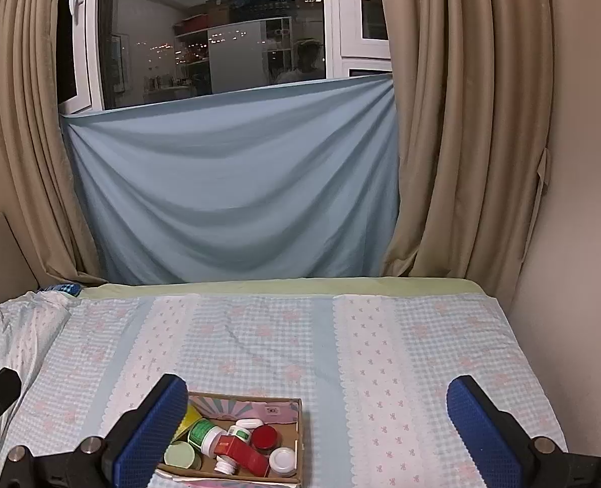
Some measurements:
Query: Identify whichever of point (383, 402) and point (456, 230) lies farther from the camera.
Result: point (456, 230)
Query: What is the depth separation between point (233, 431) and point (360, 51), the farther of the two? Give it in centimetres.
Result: 32.5 cm
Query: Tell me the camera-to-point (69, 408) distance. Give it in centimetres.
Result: 57.6 cm
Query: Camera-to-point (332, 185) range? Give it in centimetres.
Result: 107.0 cm
